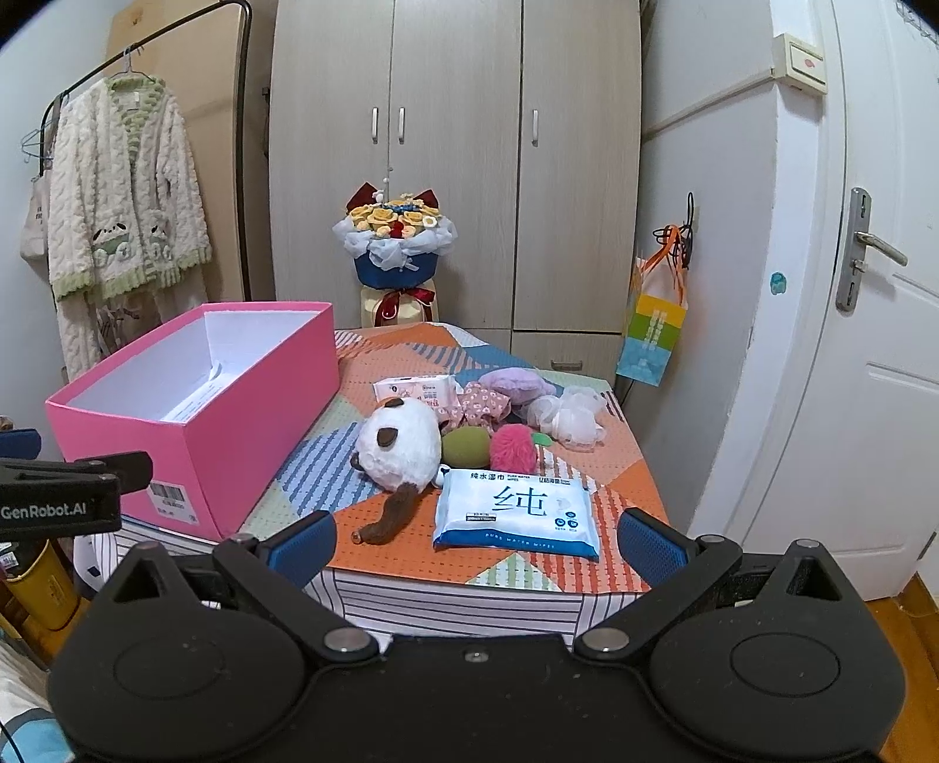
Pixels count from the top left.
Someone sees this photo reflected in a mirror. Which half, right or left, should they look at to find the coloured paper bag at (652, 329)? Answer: left
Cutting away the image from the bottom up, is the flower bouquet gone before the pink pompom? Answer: no
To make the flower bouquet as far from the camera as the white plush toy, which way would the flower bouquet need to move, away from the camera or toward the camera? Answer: toward the camera
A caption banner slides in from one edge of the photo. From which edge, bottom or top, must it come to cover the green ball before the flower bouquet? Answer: bottom
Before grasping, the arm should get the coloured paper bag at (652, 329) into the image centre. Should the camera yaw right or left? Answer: right
